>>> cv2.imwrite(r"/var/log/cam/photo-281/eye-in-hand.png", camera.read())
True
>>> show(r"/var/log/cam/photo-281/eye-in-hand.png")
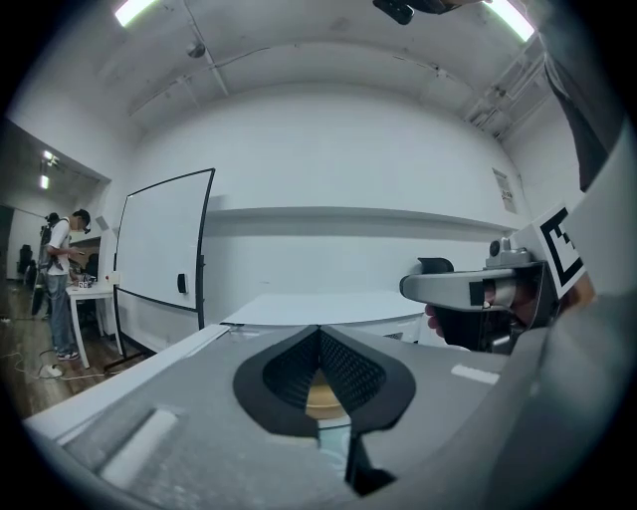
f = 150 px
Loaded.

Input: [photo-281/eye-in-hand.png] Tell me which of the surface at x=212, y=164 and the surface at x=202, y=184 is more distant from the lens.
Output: The surface at x=212, y=164
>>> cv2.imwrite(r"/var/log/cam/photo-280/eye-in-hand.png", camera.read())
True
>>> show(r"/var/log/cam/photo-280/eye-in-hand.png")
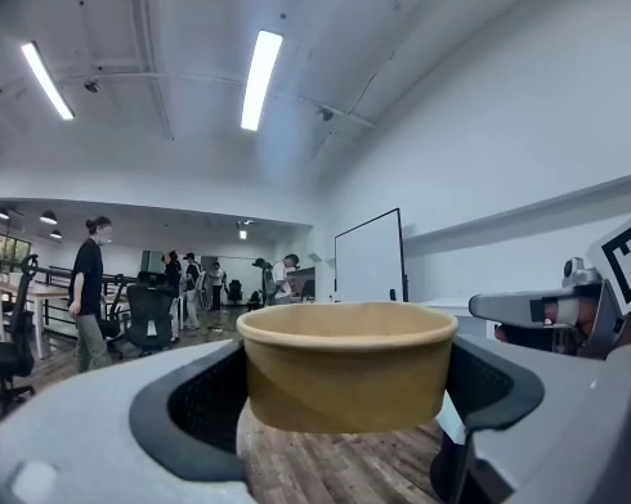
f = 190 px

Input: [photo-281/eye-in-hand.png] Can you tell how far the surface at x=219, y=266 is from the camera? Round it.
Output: Approx. 107 cm
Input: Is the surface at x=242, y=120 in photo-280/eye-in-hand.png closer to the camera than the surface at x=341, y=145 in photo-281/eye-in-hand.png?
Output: No
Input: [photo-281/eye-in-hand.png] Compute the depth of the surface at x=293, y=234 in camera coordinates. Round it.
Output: Approx. 111 cm
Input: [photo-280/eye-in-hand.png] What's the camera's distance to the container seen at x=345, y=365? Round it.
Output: Approx. 7 cm
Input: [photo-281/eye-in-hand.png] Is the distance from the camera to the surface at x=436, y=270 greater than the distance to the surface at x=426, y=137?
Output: No
